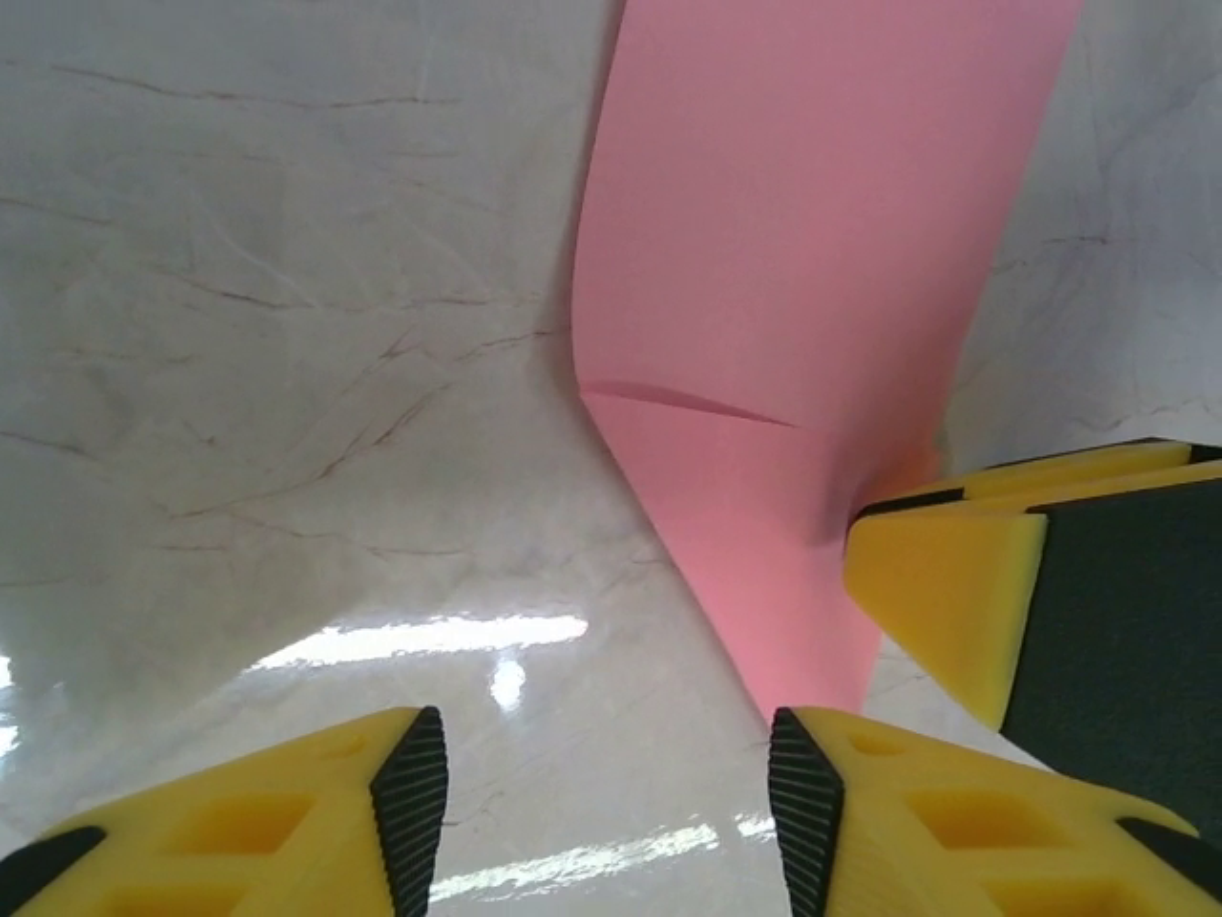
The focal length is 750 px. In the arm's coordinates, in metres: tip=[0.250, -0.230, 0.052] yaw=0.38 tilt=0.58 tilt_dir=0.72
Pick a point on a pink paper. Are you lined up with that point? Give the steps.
Pink paper: pixel (808, 163)
Going straight down, the gripper lands at: (489, 627)
Offset right in the image ≈ 0.063 m
Offset up in the image ≈ 0.073 m
Image right, in the arm's axes = (cos(yaw), sin(yaw)) = (cos(0.38), sin(0.38)) = (0.929, 0.371)
Image up, in the arm's axes = (-sin(yaw), cos(yaw)) = (-0.371, 0.929)
Move = offset right × image right + offset up × image up = 0.063 × (0.929, 0.371) + 0.073 × (-0.371, 0.929) = (0.031, 0.091) m
Target = tip + move = (0.250, -0.230) + (0.031, 0.091) = (0.281, -0.139) m
Length of the move = √(0.031² + 0.091²) = 0.096 m
Lined up (within 0.02 m)? 0.096 ≥ 0.02, so no
